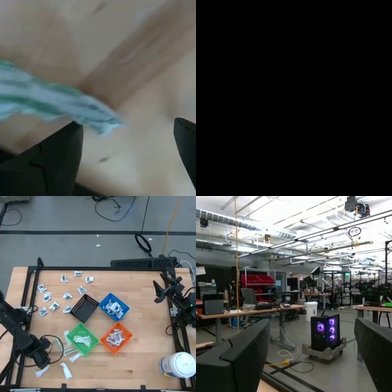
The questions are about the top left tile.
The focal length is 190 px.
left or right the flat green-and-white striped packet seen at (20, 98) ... Left
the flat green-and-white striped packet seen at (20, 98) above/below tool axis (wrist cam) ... Up by 0.8 inches
